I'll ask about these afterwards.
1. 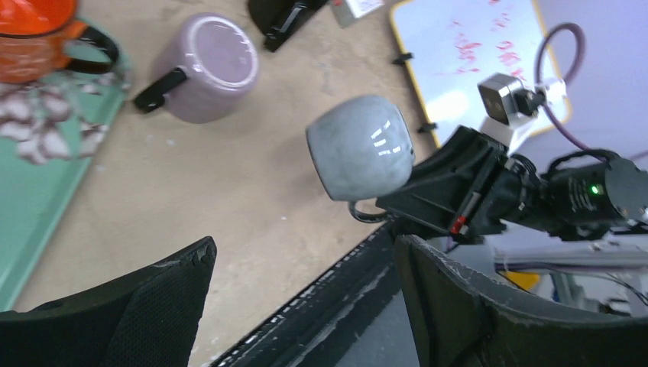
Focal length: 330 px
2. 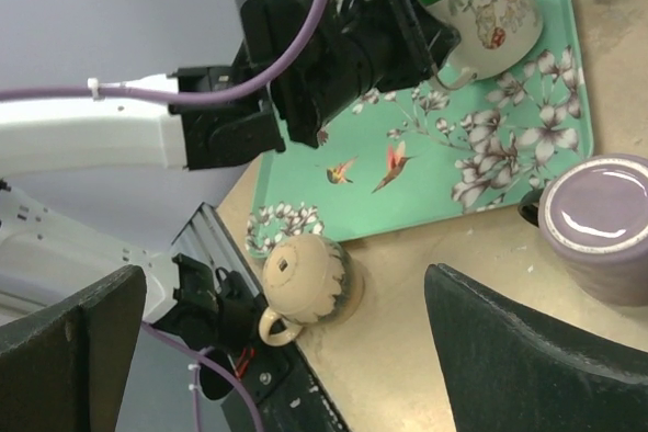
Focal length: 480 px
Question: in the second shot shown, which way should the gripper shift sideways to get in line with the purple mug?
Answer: right

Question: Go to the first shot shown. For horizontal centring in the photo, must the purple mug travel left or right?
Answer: right

